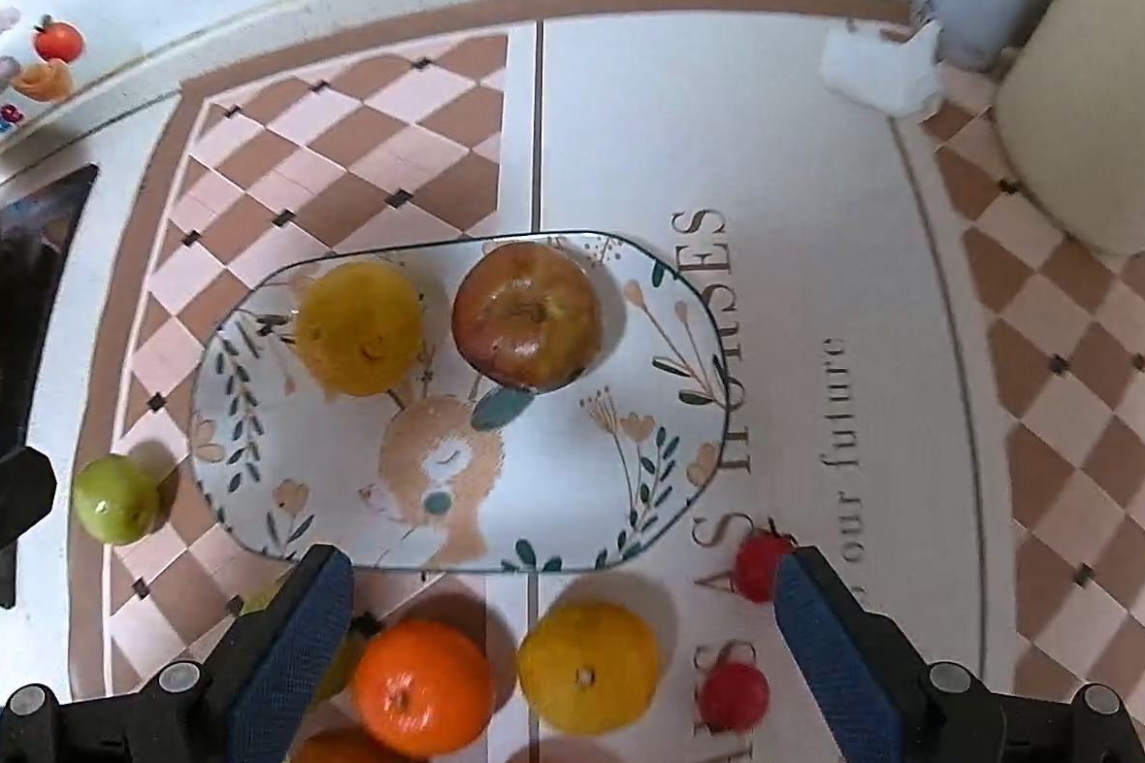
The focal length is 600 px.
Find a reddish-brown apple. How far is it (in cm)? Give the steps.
Pixel: (525, 312)
Edges: (473, 268), (585, 370)
Apparent size = sqrt((585 - 473)^2 + (370 - 268)^2) = 151 px
Real size: about 6.3 cm
Depth = focal length * real size / apparent size = 600 * 6.3 / 151 = 25.0 cm
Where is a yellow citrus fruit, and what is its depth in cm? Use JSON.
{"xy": [590, 662], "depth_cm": 20.6}
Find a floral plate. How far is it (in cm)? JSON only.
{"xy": [449, 469], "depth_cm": 28.1}
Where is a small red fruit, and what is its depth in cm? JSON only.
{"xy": [736, 692], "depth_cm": 22.3}
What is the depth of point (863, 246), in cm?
29.3
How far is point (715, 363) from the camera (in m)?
0.26
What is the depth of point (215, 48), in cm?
38.5
